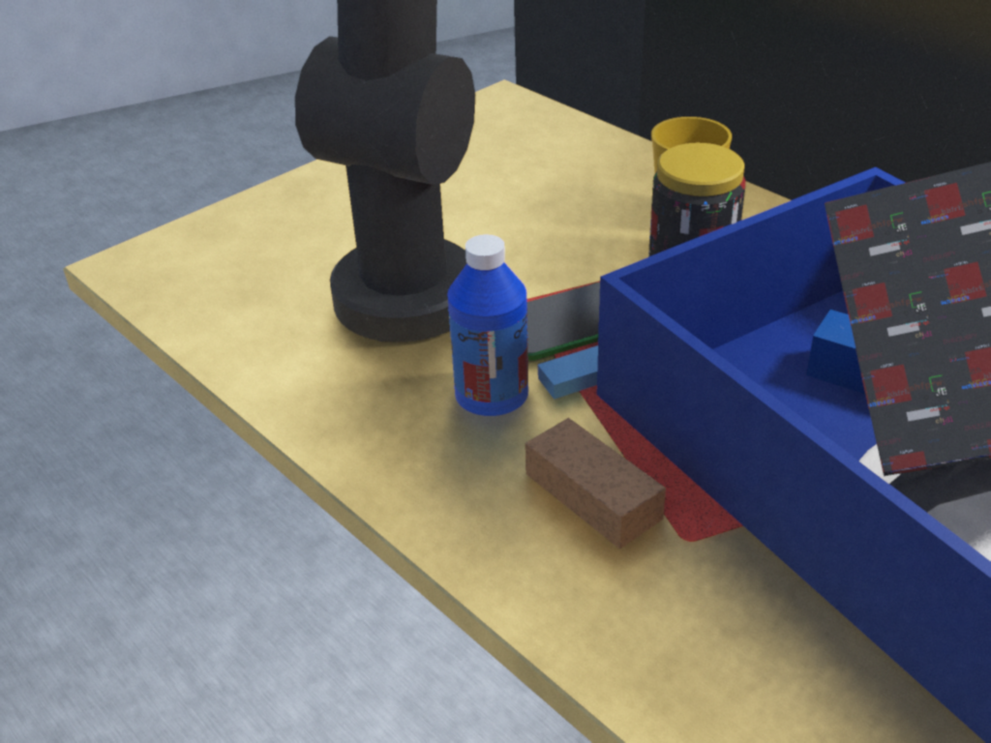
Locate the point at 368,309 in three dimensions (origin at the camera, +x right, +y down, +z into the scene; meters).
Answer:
(-0.113, -0.055, 1.000)

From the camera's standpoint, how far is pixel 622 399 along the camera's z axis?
91.3 cm

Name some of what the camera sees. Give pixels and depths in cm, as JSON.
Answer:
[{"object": "block", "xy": [570, 372], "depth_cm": 94.8}, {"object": "box", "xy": [595, 482], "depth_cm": 82.0}]

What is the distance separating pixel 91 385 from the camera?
2.498 meters

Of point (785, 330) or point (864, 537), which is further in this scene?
point (785, 330)

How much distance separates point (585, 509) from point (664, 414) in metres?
0.101

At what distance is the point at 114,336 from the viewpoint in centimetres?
264.1

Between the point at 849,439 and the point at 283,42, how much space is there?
10.502ft

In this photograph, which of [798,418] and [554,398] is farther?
[554,398]

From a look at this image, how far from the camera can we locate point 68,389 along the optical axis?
249.0 centimetres

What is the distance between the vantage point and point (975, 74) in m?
1.277

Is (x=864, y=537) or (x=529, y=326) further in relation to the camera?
(x=529, y=326)

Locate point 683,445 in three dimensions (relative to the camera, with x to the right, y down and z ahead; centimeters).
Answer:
(14.3, 5.6, 85.7)

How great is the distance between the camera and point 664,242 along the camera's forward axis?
1.046 metres

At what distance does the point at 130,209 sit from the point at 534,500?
2533 mm

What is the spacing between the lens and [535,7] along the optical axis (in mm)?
3005

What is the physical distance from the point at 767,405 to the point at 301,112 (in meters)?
0.448

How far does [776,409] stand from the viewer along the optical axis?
744 millimetres
